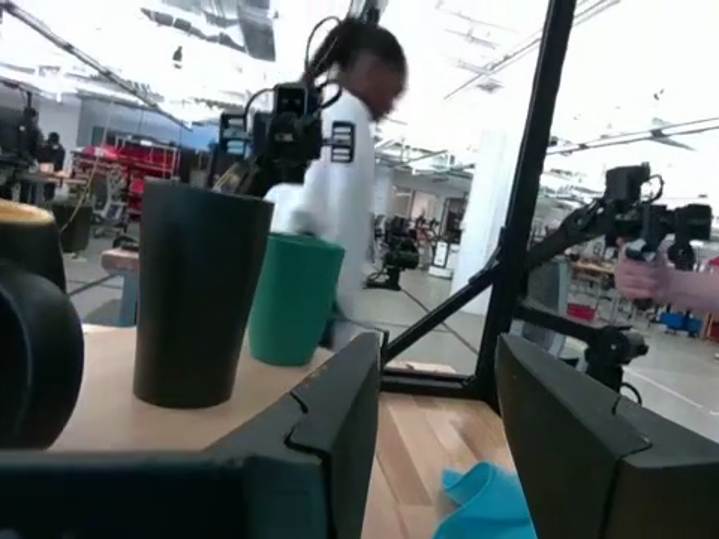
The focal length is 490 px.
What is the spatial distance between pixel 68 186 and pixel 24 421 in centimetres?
620.9

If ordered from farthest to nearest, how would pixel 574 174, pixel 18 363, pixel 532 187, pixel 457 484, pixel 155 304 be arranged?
pixel 574 174, pixel 532 187, pixel 457 484, pixel 155 304, pixel 18 363

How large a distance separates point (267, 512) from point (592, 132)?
5.376 metres

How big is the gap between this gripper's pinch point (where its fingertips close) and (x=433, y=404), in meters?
0.677

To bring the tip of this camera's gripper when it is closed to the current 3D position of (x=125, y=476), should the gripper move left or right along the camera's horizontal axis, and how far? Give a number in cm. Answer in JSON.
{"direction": "left", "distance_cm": 3.6}

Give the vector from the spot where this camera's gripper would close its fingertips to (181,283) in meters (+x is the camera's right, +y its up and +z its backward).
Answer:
(-0.116, 0.012, -0.168)

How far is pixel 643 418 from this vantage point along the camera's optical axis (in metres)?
0.065

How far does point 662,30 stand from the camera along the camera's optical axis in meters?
3.305

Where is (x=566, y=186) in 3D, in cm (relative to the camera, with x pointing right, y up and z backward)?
(213.1, 85.2, -480.4)

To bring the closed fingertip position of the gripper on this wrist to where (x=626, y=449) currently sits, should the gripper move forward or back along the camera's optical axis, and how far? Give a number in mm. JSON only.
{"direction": "back", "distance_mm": 52}

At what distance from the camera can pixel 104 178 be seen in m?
5.479

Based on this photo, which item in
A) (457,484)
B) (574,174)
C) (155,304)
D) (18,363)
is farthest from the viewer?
(574,174)

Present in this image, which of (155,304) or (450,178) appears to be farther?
(450,178)

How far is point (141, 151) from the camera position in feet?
17.804

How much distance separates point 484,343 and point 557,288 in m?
1.787

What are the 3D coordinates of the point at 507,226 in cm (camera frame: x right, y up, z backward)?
(24.1, 6.9, -77.1)

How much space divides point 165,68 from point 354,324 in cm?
529.7

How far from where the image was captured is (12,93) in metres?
5.292

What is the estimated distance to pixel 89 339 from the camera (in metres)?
0.381

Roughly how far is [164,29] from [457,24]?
3.029 m

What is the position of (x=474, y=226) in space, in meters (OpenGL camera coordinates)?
(1.175, 0.434, -4.867)

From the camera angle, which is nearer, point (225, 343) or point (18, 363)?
point (18, 363)

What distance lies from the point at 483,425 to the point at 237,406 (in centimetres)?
48.7

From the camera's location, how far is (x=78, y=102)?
537.0 centimetres

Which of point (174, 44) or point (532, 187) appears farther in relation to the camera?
point (174, 44)

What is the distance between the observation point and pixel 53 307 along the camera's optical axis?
16.6 cm

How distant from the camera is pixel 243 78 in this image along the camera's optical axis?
514.9cm
